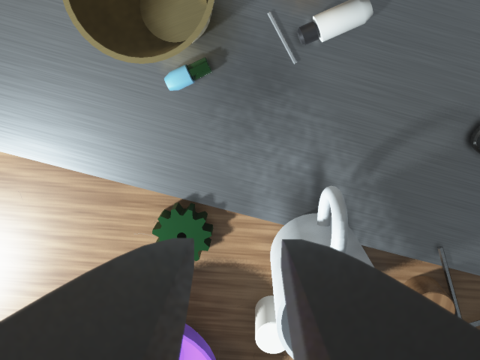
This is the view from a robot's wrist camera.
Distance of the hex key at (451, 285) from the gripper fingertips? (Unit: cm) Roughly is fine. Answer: Close to 30 cm.
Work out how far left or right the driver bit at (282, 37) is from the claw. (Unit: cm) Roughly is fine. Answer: Just about 3 cm right.
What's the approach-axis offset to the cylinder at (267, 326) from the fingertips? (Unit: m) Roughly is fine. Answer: Something like 0.18 m.
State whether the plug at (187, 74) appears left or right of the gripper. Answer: I'm going with left.
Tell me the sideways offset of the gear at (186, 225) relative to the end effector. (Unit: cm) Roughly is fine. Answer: Roughly 4 cm left for the gear at (186, 225).
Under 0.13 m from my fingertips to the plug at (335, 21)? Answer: No
